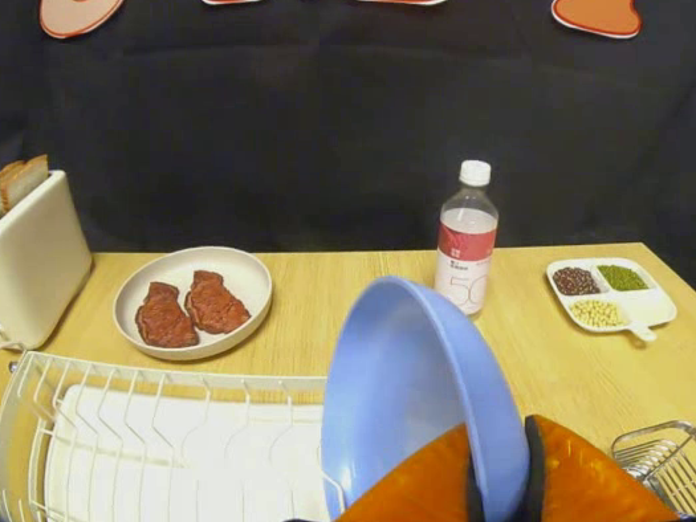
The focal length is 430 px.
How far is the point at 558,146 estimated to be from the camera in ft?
1.827

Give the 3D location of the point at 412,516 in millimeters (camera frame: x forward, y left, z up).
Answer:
(84, -9, -68)

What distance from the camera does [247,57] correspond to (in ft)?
1.675

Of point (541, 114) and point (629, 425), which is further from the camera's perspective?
point (541, 114)

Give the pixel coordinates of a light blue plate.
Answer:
(410, 383)

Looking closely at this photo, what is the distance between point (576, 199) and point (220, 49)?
590 mm

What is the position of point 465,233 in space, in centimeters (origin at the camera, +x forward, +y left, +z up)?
(38.1, -10.6, 2.8)

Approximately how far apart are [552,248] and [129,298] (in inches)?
22.73

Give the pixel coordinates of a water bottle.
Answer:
[468, 239]

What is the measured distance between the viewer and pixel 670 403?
0.988 feet

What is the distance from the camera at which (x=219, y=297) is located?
1.553 ft

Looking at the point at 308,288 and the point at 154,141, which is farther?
the point at 154,141

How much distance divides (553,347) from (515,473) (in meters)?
0.345

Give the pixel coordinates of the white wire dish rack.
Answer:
(157,449)

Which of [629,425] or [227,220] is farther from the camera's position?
[227,220]

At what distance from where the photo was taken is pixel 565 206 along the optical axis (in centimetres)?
61.0

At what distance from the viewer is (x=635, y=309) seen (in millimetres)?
410

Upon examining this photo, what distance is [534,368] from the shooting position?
37.4 cm

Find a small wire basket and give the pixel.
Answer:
(679,464)

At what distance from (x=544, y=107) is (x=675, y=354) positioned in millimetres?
418

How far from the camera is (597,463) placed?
0.091 metres

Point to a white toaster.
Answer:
[21, 259]
